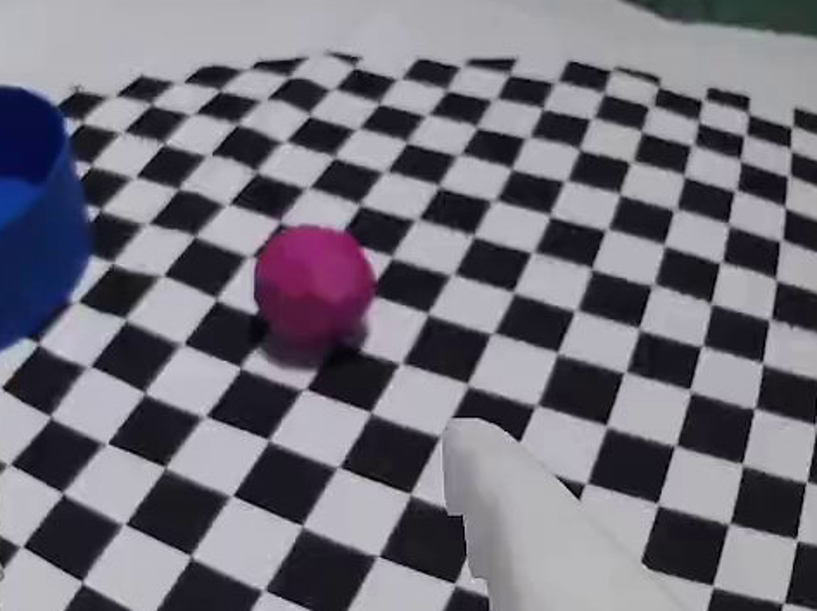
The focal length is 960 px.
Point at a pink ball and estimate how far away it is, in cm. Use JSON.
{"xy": [316, 282], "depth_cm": 25.1}
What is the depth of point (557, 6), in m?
0.424
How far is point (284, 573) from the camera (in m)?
0.217
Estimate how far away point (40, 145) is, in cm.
31.5
